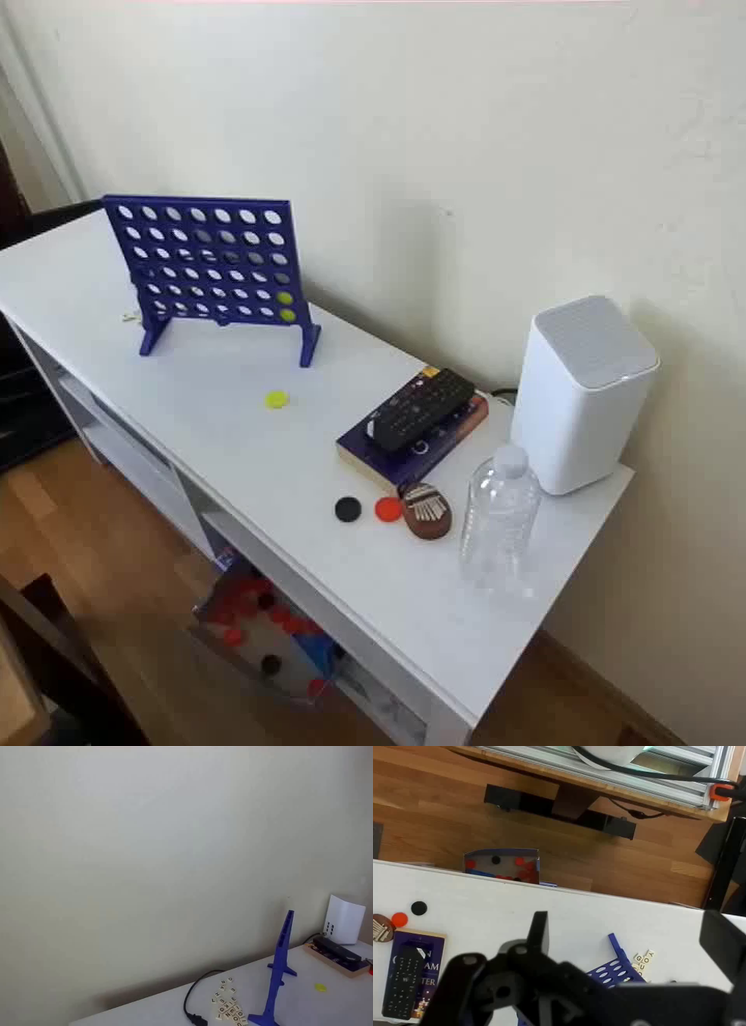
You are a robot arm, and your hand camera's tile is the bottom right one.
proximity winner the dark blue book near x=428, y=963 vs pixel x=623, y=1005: pixel x=623, y=1005
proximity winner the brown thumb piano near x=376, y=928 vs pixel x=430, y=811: brown thumb piano near x=376, y=928
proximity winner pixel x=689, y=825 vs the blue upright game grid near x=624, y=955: blue upright game grid near x=624, y=955
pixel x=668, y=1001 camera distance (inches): 3.5
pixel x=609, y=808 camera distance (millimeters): 1231
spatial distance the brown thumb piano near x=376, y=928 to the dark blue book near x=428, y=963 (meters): 0.131
